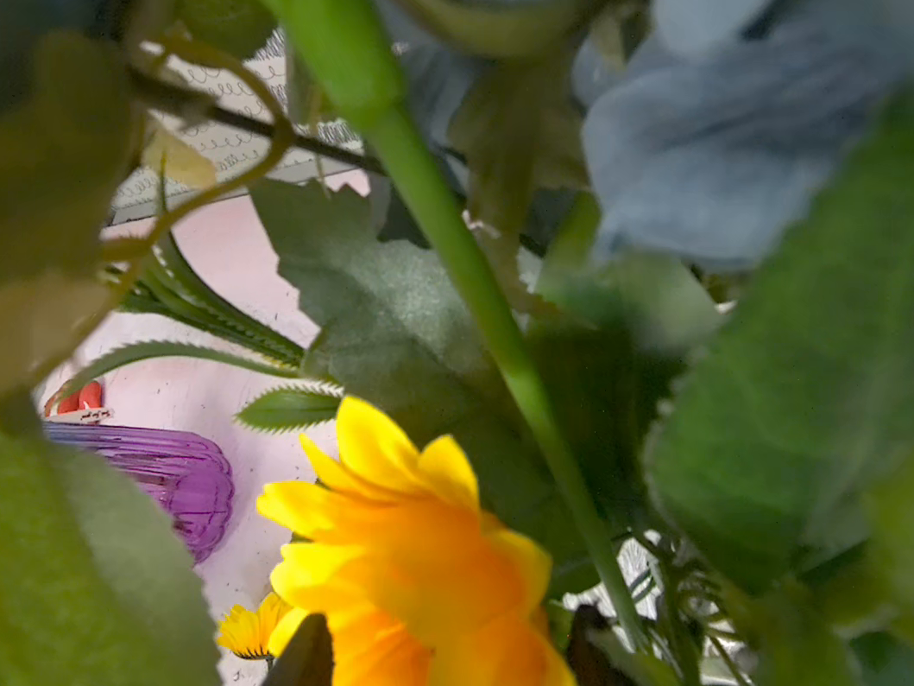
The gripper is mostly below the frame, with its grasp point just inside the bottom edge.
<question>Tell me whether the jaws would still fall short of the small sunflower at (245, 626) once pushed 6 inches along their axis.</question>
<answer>yes</answer>
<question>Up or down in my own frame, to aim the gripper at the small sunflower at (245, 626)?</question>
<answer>down</answer>
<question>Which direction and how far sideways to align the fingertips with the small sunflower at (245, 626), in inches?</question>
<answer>left: 5.4 inches</answer>
